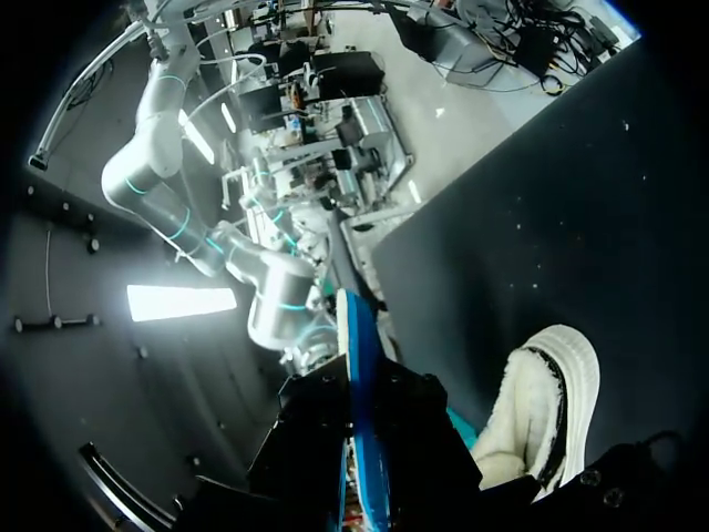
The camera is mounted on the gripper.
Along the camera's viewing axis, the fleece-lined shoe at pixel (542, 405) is 11 centimeters out.
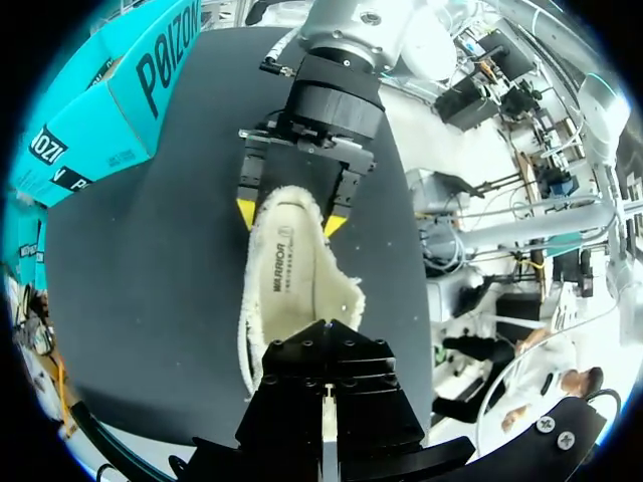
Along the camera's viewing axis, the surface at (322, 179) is 28 centimeters out.
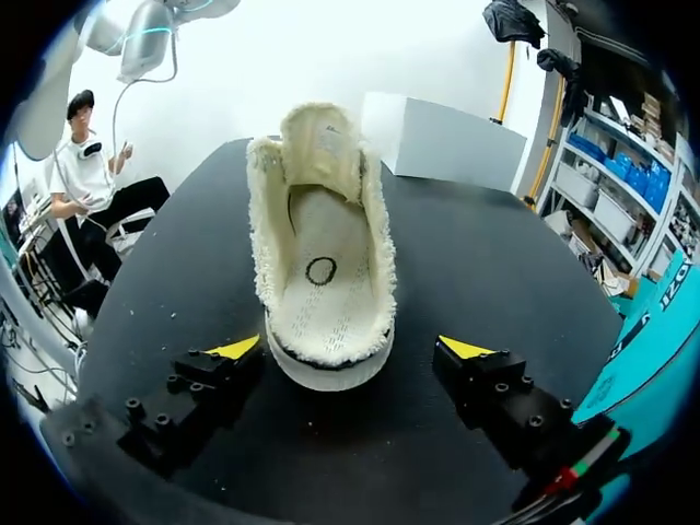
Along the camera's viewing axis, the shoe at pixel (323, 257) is 19 centimeters out.
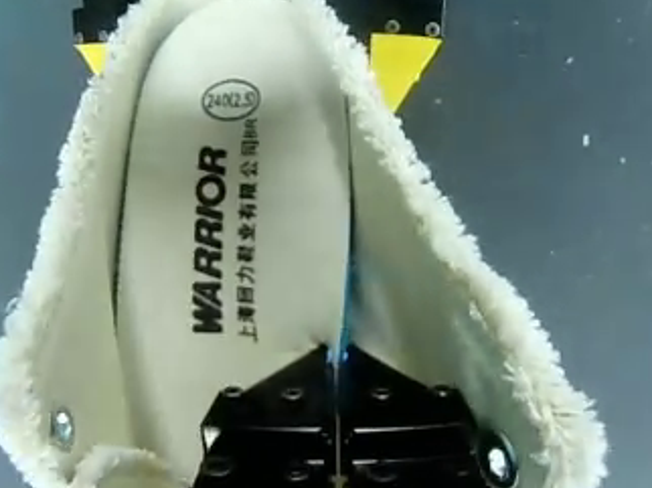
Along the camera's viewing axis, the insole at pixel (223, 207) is 11 centimeters out.
